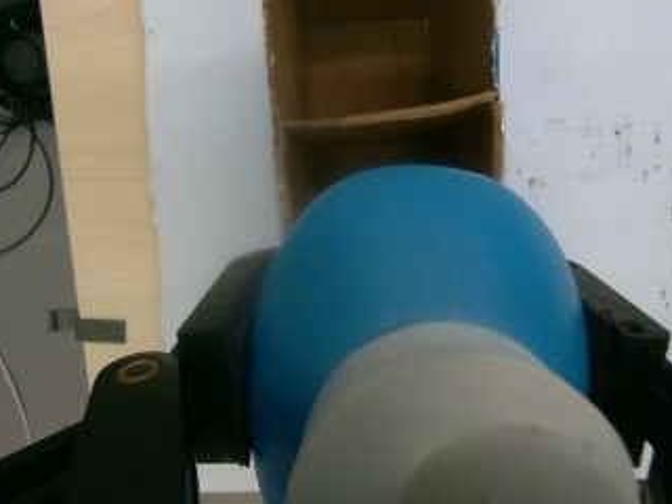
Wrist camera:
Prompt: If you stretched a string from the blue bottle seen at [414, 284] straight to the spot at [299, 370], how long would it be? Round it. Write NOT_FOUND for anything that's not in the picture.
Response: About 2 cm

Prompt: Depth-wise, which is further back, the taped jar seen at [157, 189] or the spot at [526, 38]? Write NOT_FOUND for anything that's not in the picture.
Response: NOT_FOUND

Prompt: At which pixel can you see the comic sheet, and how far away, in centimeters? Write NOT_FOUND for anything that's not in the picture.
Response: NOT_FOUND

